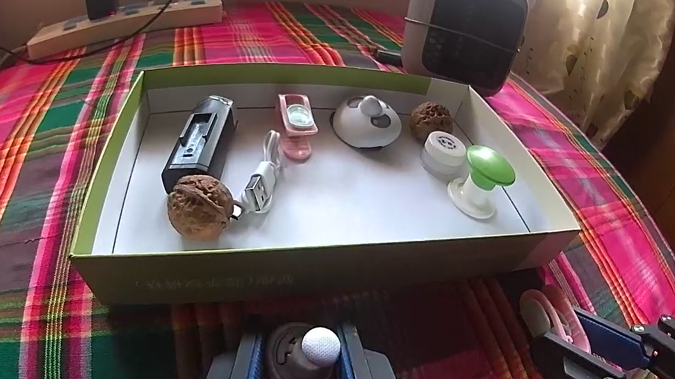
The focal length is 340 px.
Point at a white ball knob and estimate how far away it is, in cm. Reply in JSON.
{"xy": [319, 345], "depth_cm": 9.8}
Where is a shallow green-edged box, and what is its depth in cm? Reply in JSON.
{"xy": [299, 272], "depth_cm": 12.2}
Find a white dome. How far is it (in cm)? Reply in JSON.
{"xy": [368, 123], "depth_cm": 19.6}
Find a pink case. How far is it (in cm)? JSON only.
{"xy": [297, 123], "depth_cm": 18.0}
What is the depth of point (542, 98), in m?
0.368
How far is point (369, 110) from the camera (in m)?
0.197
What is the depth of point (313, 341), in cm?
9.9
